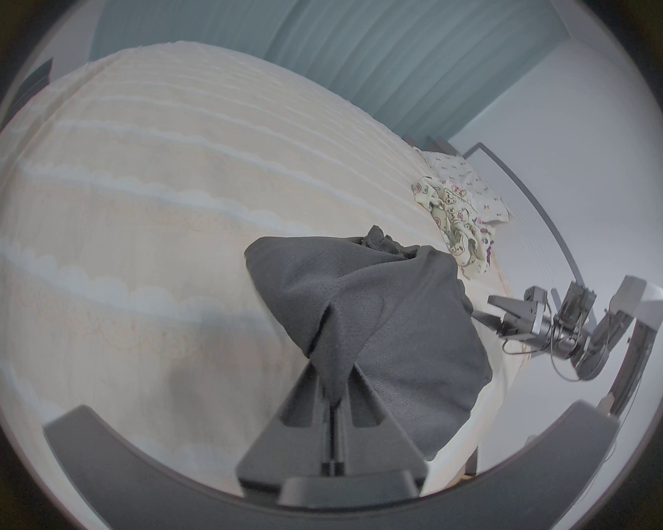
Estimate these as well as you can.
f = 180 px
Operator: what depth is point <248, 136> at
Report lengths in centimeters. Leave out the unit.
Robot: 17.1
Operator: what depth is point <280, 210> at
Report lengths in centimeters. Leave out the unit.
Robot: 14.7
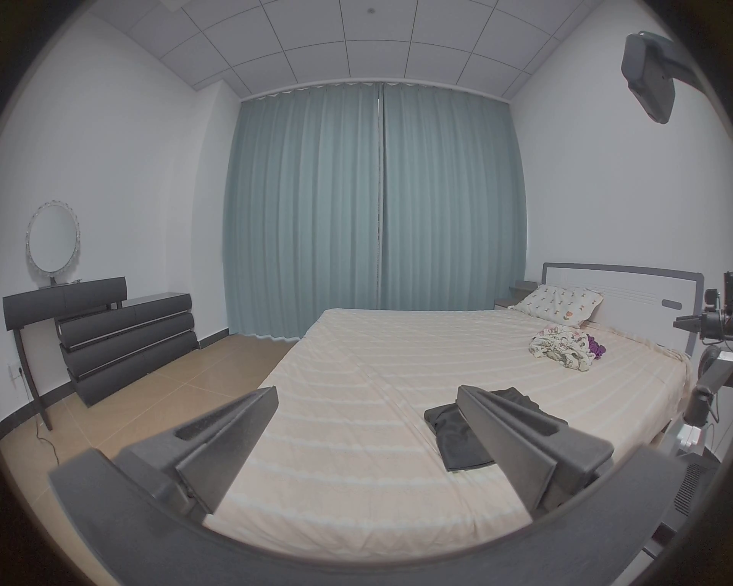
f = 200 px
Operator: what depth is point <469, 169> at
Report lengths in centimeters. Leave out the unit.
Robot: 170.0
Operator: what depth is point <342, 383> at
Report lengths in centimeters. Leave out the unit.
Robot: 57.7
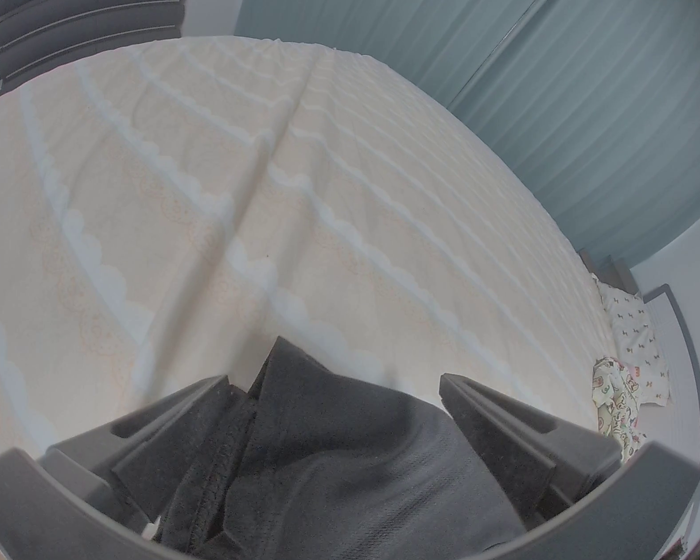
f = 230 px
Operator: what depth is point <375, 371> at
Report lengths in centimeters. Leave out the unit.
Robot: 13.6
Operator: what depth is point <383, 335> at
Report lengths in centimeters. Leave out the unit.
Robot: 15.0
